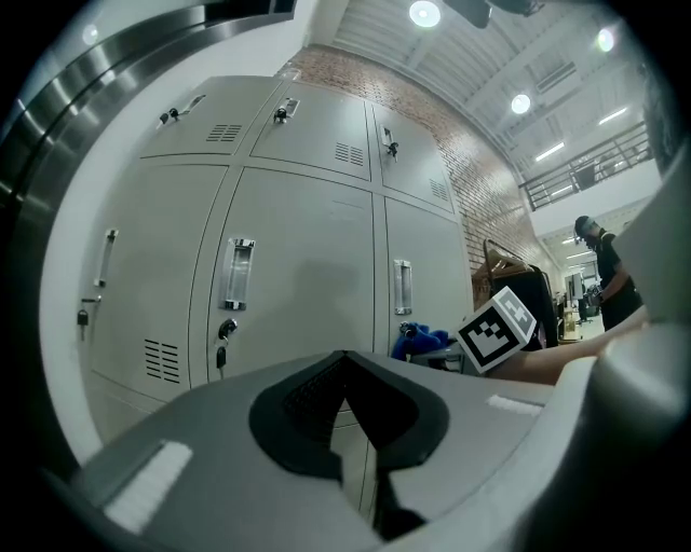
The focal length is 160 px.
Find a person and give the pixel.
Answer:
(605,286)

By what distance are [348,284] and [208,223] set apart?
9.89 inches

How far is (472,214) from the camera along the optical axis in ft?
5.071

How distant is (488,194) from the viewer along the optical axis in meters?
1.914

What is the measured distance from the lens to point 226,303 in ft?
0.662

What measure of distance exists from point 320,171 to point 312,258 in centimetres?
18.5

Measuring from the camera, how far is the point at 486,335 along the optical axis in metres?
0.139

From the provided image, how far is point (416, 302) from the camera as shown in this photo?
312mm

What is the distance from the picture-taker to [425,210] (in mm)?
378

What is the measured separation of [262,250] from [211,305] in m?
0.113

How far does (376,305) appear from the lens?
0.281 meters

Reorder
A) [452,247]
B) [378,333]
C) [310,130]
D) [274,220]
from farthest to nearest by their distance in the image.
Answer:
[452,247] > [310,130] > [378,333] > [274,220]

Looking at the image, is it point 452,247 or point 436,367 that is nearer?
point 436,367

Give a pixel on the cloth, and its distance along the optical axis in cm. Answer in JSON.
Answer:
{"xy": [423, 340], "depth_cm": 23.7}

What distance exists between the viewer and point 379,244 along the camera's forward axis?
1.008 ft

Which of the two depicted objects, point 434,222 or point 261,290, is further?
point 434,222

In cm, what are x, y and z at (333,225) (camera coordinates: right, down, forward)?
(-2.3, -8.7, 28.1)

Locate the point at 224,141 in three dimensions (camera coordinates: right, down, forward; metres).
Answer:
(-0.256, -0.279, 0.236)

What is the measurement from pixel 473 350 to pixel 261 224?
1.110 feet
